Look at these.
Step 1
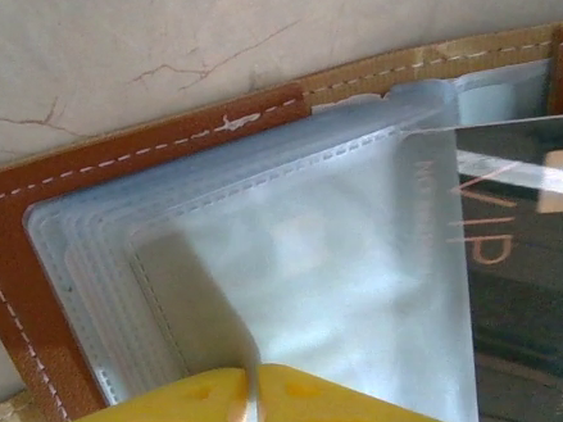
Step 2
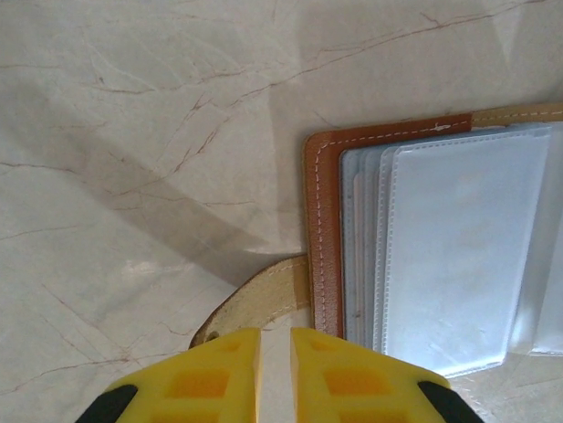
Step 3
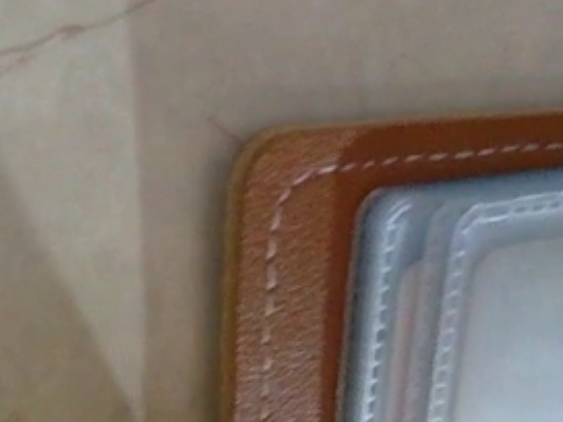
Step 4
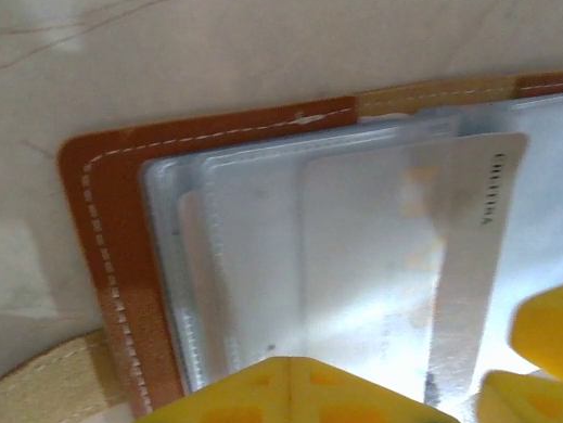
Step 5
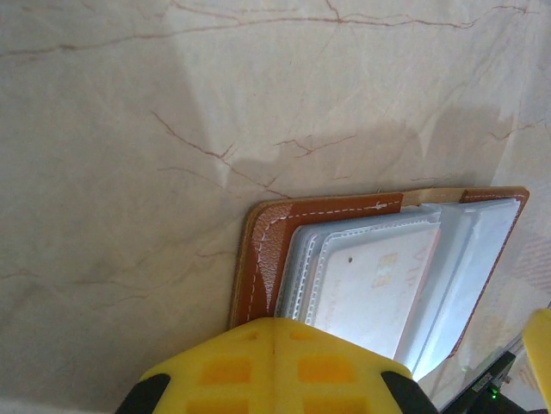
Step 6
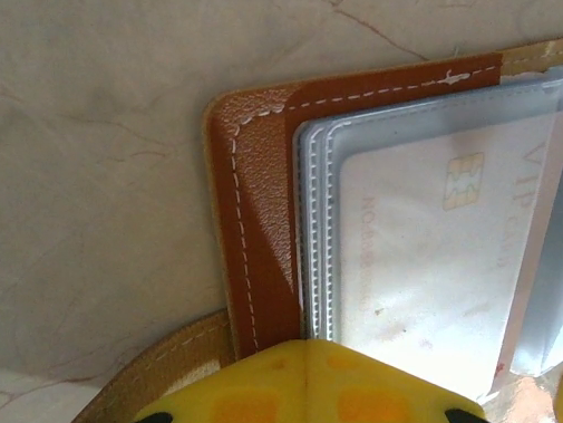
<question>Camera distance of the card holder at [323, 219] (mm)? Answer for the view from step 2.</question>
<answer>115</answer>
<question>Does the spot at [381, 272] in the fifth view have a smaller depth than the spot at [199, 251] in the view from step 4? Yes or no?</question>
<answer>no</answer>
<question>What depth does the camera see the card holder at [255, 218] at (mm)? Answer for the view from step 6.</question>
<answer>76</answer>
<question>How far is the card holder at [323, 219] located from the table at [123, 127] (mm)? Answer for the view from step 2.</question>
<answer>65</answer>
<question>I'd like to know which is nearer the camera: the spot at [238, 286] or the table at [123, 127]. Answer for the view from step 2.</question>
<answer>table at [123, 127]</answer>
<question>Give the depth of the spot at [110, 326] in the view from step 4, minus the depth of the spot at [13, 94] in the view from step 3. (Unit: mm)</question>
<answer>22</answer>
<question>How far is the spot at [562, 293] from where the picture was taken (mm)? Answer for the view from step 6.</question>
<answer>129</answer>
